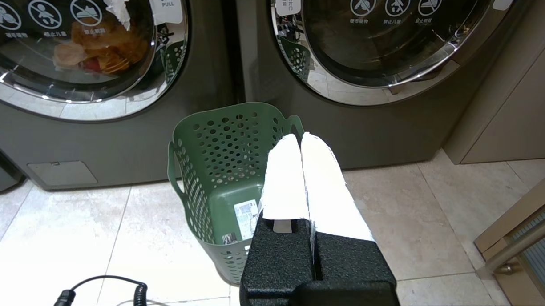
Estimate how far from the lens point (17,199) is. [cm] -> ~94.0 cm.
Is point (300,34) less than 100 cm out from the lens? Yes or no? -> Yes.
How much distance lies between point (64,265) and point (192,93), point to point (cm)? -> ~59.7 cm.
